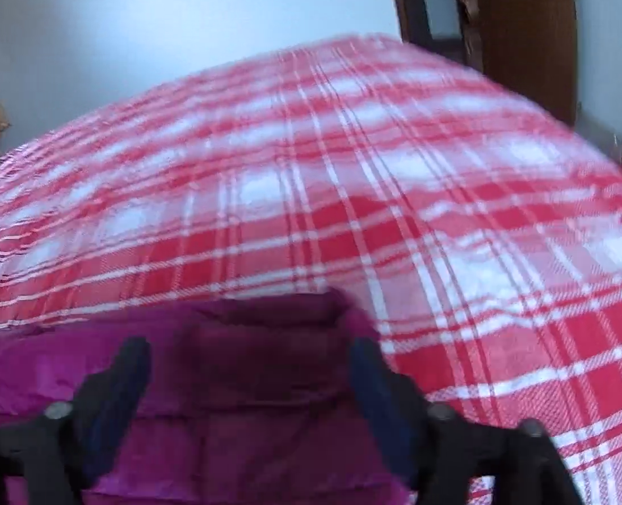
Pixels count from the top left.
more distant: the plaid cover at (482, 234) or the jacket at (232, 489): plaid cover
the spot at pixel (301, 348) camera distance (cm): 19
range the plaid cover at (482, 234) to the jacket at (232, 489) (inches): 10
